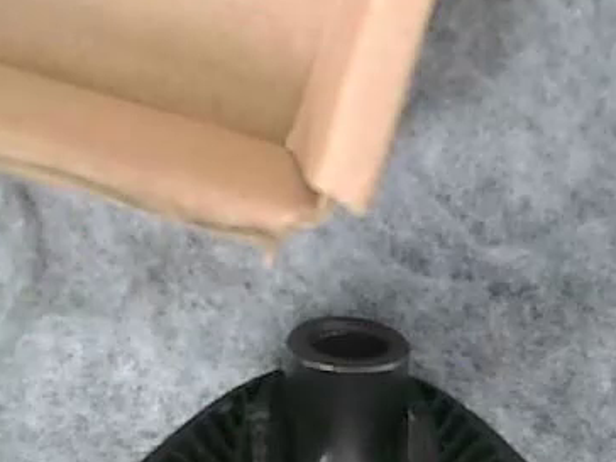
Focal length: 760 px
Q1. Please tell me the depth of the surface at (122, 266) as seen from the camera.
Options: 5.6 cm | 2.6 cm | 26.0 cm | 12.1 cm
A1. 12.1 cm

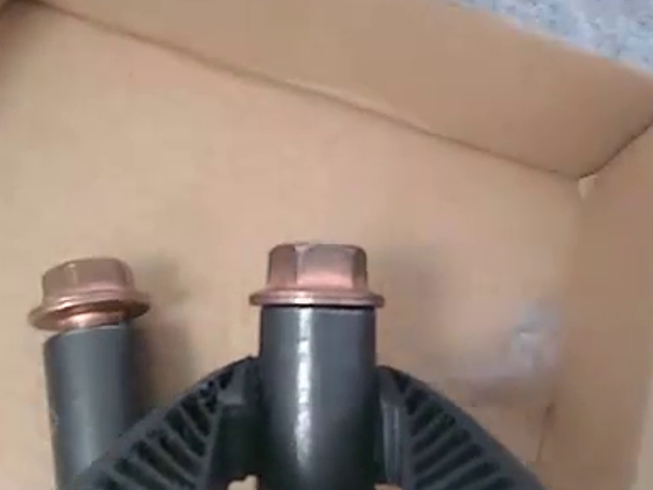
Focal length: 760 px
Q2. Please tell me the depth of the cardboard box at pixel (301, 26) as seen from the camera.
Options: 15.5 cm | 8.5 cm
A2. 15.5 cm

